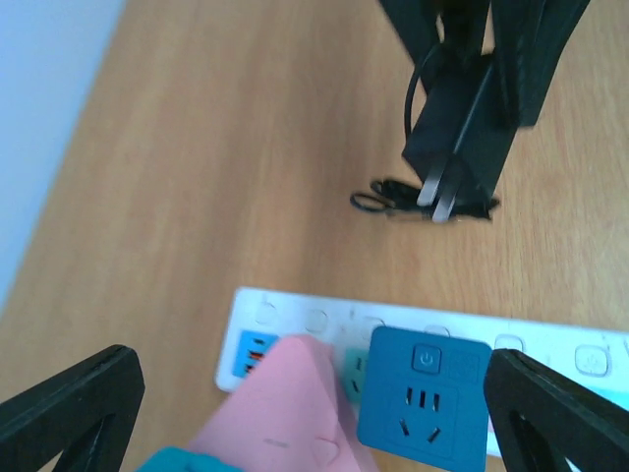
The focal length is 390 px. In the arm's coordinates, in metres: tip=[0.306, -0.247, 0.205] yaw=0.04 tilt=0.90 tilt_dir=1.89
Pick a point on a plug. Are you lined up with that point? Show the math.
Plug: pixel (425, 413)
Spot straight below the gripper: (388, 383)
Offset right in the picture ≈ 0.015 m
Offset up in the picture ≈ -0.014 m
Picture right, in the arm's axes = (cos(yaw), sin(yaw)) = (cos(0.04), sin(0.04)) = (0.999, 0.040)
Picture up, in the arm's axes = (-sin(yaw), cos(yaw)) = (-0.040, 0.999)
Move = offset right · picture right + offset up · picture up = 0.015 · (0.999, 0.040) + (-0.014) · (-0.040, 0.999) = (0.016, -0.013) m
Target = tip + move = (0.306, -0.247) + (0.016, -0.013) = (0.322, -0.260) m
Length of the move = √(0.016² + (-0.013)²) = 0.021 m
Lined up (within 0.02 m)? 0.021 ≥ 0.02, so no
